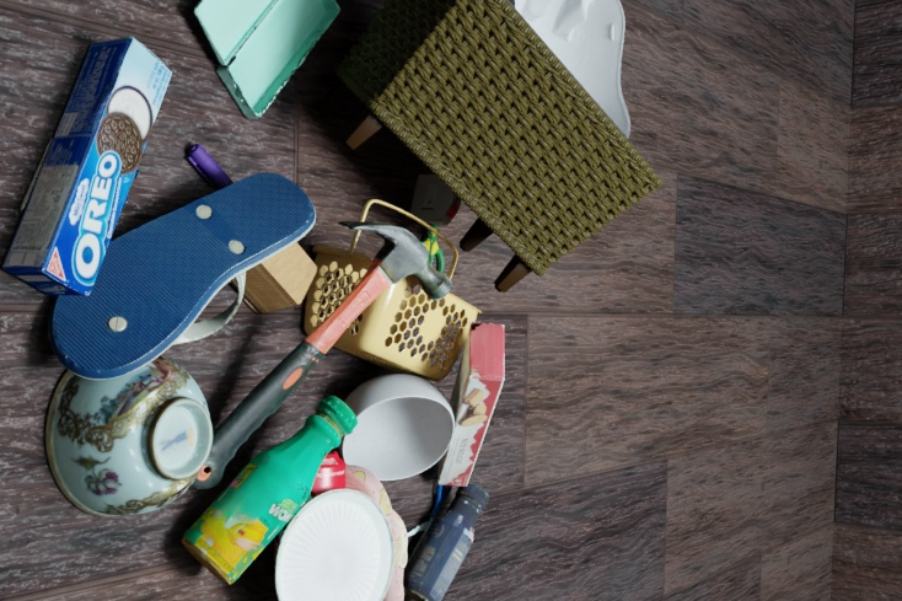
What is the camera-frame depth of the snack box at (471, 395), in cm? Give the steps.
Edge pixels: (491, 322), (460, 487)
True size across the view: about 19.4 cm
Size in pixels = sqrt((491 - 460)^2 + (487 - 322)^2) = 168 px
Focal length: about 1130 px
Depth = focal length * true size / size in pixels = 1130 * 19.4 / 168 = 130.5 cm
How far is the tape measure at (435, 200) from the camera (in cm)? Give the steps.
Edge pixels: (414, 185), (457, 212)
True size across the view: about 6.0 cm
Size in pixels = sqrt((457 - 414)^2 + (212 - 185)^2) = 51 px
Depth = focal length * true size / size in pixels = 1130 * 6.0 / 51 = 132.9 cm
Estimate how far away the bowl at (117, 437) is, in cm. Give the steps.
Edge pixels: (43, 436), (211, 436)
True size across the view: about 14.9 cm
Size in pixels = 211 - 43 = 168 px
Depth = focal length * true size / size in pixels = 1130 * 14.9 / 168 = 100.2 cm
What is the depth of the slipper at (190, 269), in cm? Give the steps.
Edge pixels: (61, 362), (283, 177)
True size across the view: about 26.4 cm
Size in pixels = sqrt((283 - 61)^2 + (362 - 177)^2) = 289 px
Depth = focal length * true size / size in pixels = 1130 * 26.4 / 289 = 103.2 cm
